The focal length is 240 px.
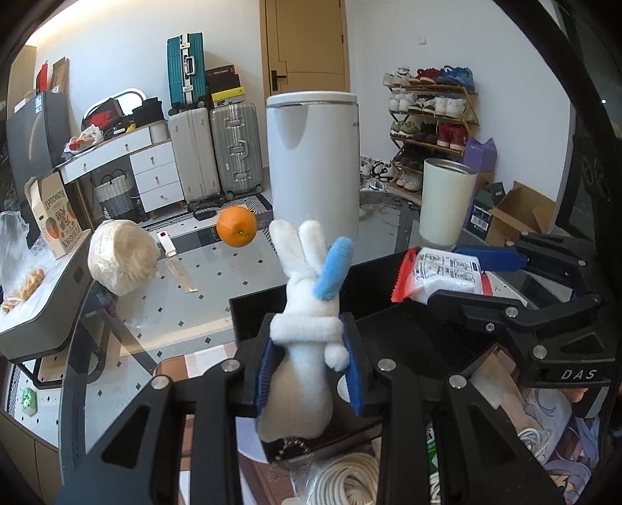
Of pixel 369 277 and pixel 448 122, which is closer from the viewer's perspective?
pixel 369 277

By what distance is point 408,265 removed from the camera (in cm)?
14.4

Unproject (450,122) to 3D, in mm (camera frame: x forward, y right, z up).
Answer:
(1146, 896, 863)

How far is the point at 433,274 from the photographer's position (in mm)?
125

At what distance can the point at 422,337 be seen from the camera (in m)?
0.205

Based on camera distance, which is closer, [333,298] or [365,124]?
[333,298]

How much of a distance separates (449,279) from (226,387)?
0.400 feet

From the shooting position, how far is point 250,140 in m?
1.587

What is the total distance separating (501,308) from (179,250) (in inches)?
16.98

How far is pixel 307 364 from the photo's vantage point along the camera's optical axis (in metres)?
0.095

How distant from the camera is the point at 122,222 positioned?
281 mm

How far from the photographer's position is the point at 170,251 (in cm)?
36.0

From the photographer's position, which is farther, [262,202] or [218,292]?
[262,202]

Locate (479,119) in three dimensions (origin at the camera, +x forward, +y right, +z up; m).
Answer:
(1.073, 1.120, 0.919)

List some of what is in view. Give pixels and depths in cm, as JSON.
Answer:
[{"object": "black box", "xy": [408, 342], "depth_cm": 20.3}, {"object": "white plush rabbit", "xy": [307, 342], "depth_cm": 9.8}, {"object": "white kettle", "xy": [315, 163], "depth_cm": 29.5}, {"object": "cream cup", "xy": [447, 202], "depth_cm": 29.0}, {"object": "table", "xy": [202, 295], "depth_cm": 28.2}, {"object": "knife", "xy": [175, 264], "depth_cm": 33.6}]

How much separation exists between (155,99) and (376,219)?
179.9 centimetres

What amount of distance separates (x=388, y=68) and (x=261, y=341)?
2361 millimetres

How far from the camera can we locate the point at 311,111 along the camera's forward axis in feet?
0.829
